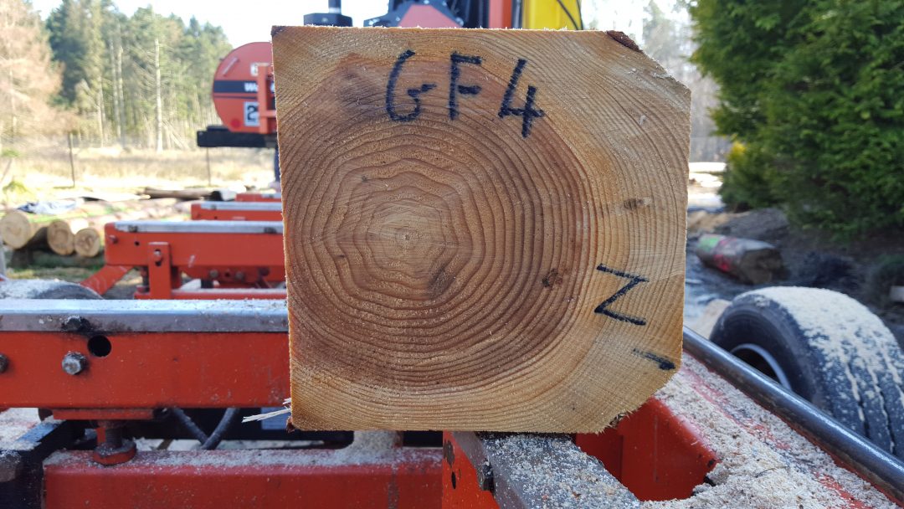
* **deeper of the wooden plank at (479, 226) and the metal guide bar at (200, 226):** the metal guide bar
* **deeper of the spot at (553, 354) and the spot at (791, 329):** the spot at (791, 329)
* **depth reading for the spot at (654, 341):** 62 cm
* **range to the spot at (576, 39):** 59 cm
